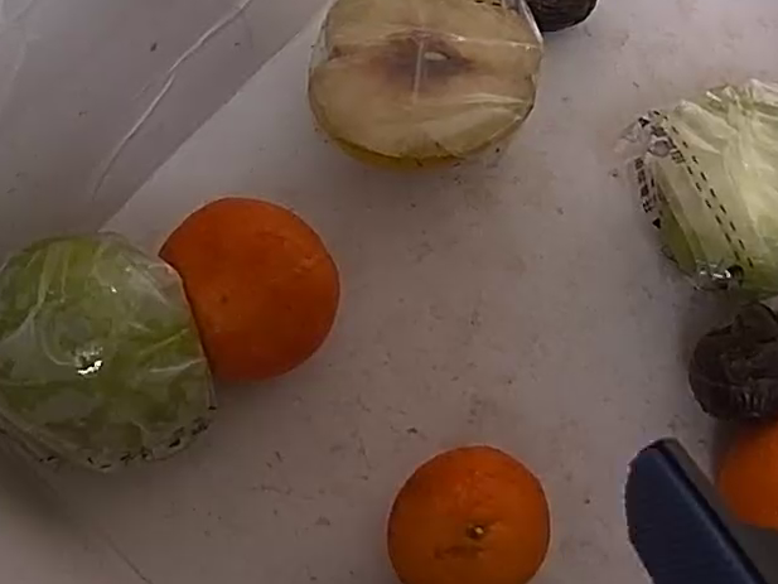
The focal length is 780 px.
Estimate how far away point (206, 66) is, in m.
0.217
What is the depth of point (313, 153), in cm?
22.6
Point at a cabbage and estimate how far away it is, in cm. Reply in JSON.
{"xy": [86, 360], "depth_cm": 15.6}
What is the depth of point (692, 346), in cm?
20.0
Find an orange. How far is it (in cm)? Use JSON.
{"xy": [472, 524], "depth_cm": 15.6}
